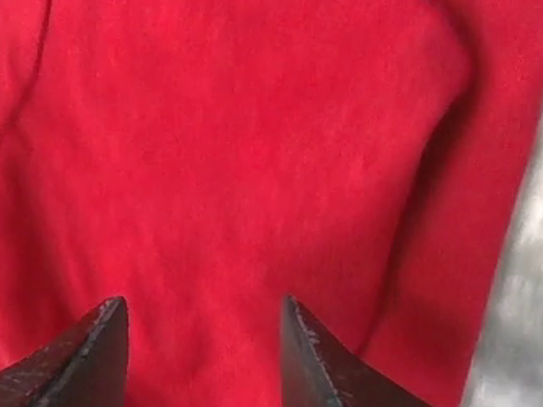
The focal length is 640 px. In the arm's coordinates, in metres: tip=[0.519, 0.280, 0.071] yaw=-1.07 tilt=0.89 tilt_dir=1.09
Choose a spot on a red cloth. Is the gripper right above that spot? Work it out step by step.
Red cloth: at (228, 59)
Going straight down, the gripper lands at: (279, 282)
Gap right in the picture ~ -0.020 m
Gap up in the picture ~ 0.061 m
Picture right, in the arm's axes = (cos(yaw), sin(yaw)) = (cos(-1.07), sin(-1.07)) = (0.480, -0.877)
Picture up, in the arm's axes = (-sin(yaw), cos(yaw)) = (0.877, 0.480)
Move = gap right * picture right + gap up * picture up = -0.020 * (0.480, -0.877) + 0.061 * (0.877, 0.480) = (0.044, 0.047) m
Goal = tip + move = (0.519, 0.280) + (0.044, 0.047) = (0.563, 0.327) m
Length of the move = sqrt(0.044**2 + 0.047**2) = 0.064 m
Lined up (within 0.02 m)? 0.064 >= 0.02, so no
